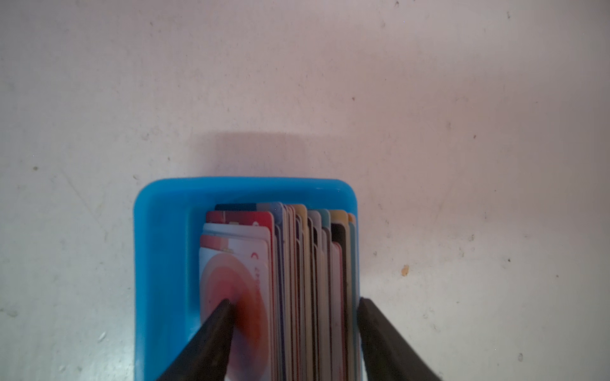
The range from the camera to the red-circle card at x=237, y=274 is 8.8 centimeters.
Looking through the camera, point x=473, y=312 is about 16.3 centimeters away.
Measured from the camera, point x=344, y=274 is 9.5 centimeters away.
